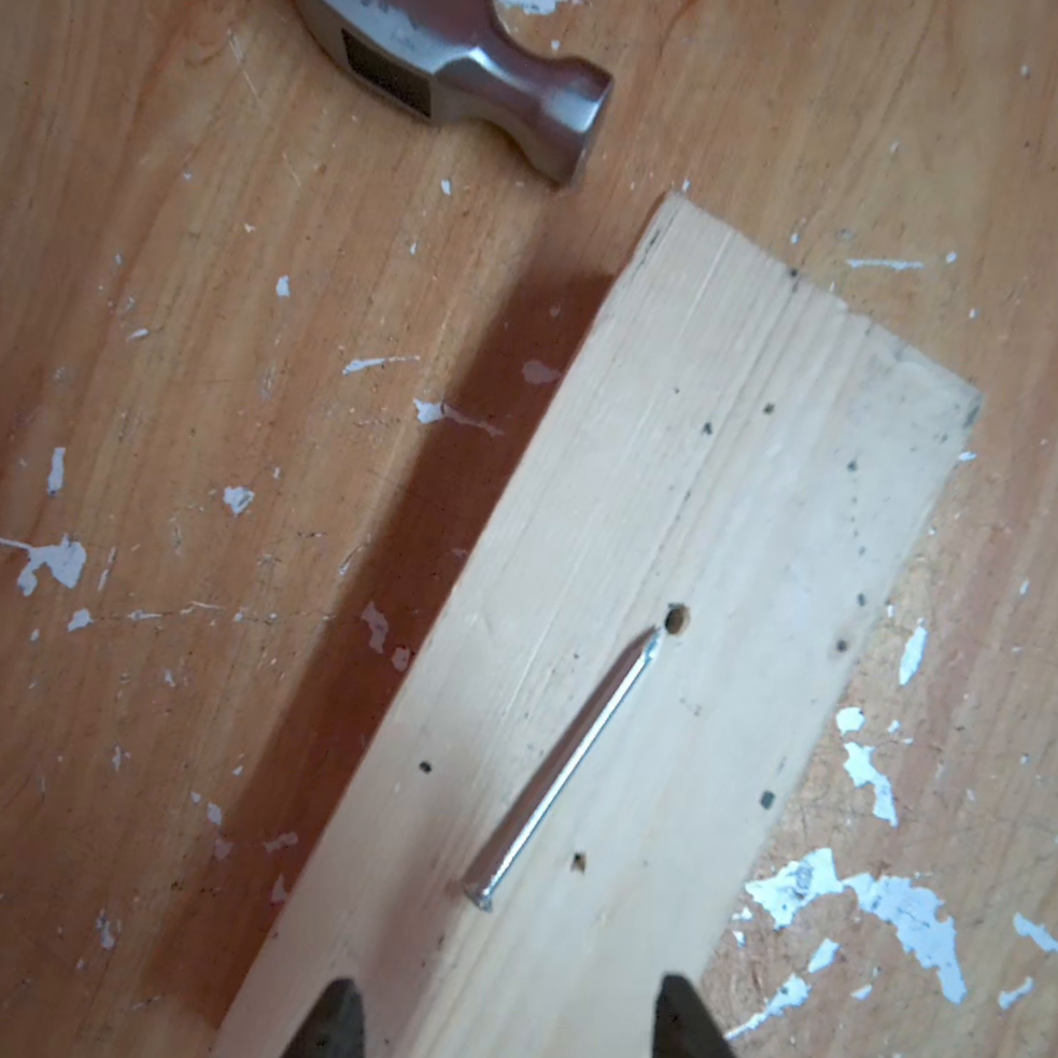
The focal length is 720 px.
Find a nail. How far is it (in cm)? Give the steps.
Location: (563, 764)
Edges: (471, 901), (655, 625)
Size in the image = sqrt((655 - 471)^2 + (901 - 625)^2) = 332 px
Physical size ≈ 6.1 cm
Depth = focal length * physical size / size in the image = 720 * 6.1 / 332 = 13.2 cm
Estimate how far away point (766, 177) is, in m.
0.19
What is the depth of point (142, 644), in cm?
17.6
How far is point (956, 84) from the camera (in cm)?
19.4
